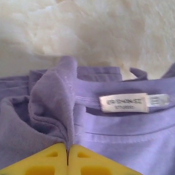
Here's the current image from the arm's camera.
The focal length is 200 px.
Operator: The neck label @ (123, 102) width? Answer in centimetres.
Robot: I'd put it at 1.6 centimetres.
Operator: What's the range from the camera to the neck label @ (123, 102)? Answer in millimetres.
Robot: About 171 millimetres from the camera.
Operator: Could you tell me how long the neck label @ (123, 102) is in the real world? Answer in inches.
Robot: Around 2.2 inches, longest side.
